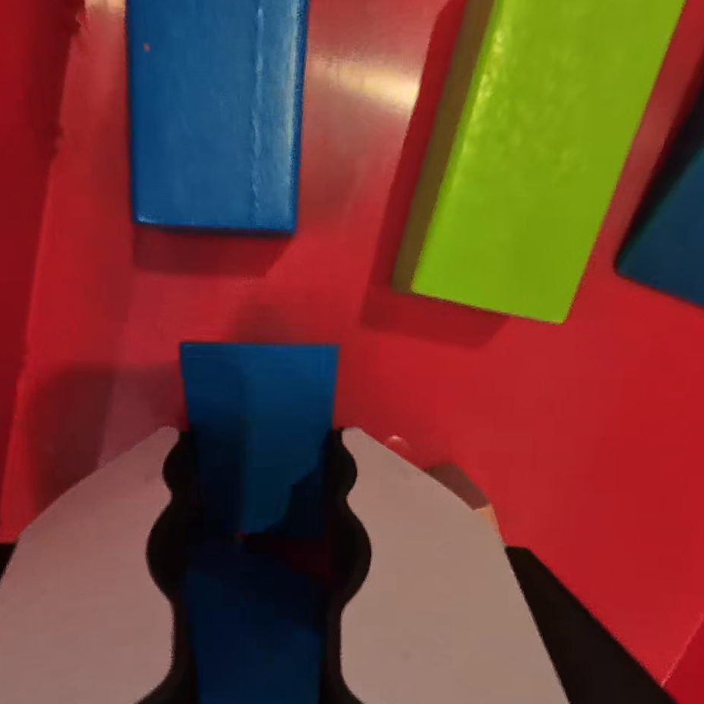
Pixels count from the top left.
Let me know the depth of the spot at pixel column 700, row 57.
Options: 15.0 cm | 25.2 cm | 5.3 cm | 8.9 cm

15.0 cm

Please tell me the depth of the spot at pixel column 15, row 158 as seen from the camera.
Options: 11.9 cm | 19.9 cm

11.9 cm

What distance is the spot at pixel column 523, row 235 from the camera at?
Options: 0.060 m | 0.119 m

0.119 m

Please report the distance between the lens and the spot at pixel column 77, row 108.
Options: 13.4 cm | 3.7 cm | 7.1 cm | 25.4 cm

13.4 cm

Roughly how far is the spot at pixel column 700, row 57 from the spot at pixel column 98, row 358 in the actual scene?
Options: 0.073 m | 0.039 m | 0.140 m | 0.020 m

0.140 m

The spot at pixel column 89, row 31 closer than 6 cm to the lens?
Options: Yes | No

No

